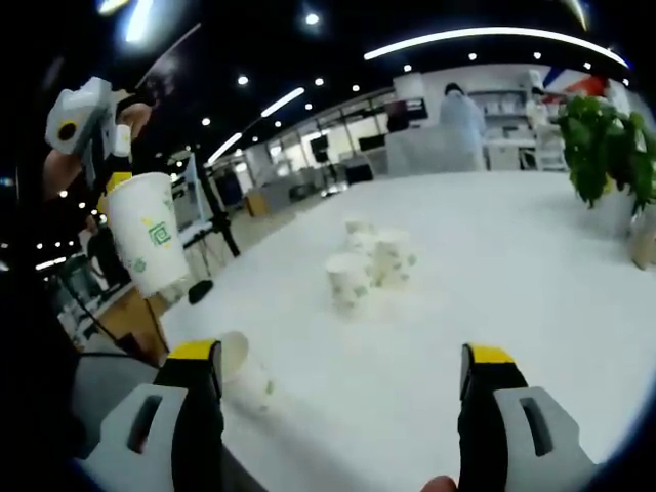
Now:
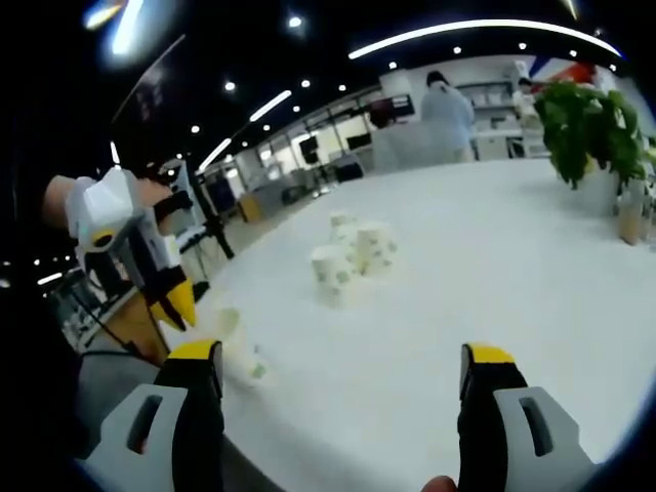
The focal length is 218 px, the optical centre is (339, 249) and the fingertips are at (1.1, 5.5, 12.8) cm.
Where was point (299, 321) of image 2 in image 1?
[311, 334]
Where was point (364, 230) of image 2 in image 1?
[384, 241]
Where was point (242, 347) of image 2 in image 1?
[252, 368]
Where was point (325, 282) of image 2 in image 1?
[341, 295]
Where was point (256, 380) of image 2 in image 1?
[266, 397]
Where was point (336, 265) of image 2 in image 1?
[354, 278]
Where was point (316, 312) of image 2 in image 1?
[328, 325]
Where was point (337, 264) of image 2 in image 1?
[355, 278]
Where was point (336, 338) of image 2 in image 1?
[351, 356]
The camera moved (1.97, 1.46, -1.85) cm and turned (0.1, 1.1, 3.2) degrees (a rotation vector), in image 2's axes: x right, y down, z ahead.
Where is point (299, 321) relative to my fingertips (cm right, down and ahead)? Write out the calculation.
Same point in image 1: (311, 334)
Lens distortion: too large to triangulate
Depth ≈ 31.4 cm
Right of the camera ≈ -5.9 cm
Down from the camera ≈ 10.8 cm
From the fingertips = (right, down, depth) − fingertips = (-5.9, 10.8, 31.4) − (1.1, 5.5, 12.8) = (-7.0, 5.3, 18.6) cm
Would the fingertips close on that exact spot? no
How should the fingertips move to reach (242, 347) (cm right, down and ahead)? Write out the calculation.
Same point in image 1: (252, 368)
Lens distortion: too large to triangulate
Depth ≈ 18.6 cm
Right of the camera ≈ -9.6 cm
Down from the camera ≈ 9.8 cm
From the fingertips = (right, down, depth) − fingertips = (-9.6, 9.8, 18.6) − (1.1, 5.5, 12.8) = (-10.7, 4.3, 5.8) cm
Would the fingertips close on that exact spot? no
